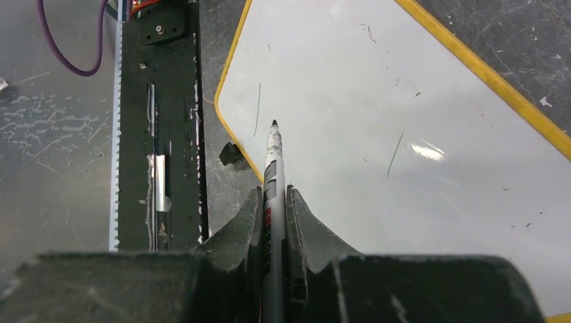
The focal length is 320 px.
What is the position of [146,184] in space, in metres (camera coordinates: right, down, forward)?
(-0.170, 0.029, 0.383)

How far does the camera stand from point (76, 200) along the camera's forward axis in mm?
407

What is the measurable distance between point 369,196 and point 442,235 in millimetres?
51

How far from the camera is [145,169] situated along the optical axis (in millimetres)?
388

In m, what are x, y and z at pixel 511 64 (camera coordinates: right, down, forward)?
(0.220, -0.094, 0.308)

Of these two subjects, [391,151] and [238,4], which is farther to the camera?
[238,4]

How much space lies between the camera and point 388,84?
0.191 m

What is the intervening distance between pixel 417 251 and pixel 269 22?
20.2 centimetres

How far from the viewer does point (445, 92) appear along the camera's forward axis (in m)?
0.170

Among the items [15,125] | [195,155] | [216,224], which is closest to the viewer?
[216,224]

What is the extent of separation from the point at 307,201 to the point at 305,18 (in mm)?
149

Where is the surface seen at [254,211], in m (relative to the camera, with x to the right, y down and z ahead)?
(-0.011, 0.018, 0.110)

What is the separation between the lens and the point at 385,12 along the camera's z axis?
18.2cm

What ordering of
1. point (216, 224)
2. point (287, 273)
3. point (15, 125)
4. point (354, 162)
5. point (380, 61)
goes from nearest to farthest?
1. point (287, 273)
2. point (380, 61)
3. point (354, 162)
4. point (216, 224)
5. point (15, 125)

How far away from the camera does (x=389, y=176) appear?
8.03 inches

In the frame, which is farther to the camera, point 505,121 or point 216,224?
point 216,224

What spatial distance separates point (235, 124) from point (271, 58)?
95mm

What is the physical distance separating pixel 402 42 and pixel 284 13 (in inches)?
3.93

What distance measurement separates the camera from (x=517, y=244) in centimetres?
16.2

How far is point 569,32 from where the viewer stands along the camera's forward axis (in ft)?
0.985

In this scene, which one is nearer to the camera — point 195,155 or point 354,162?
point 354,162

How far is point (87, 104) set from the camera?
17.10 inches

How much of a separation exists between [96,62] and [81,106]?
68 mm
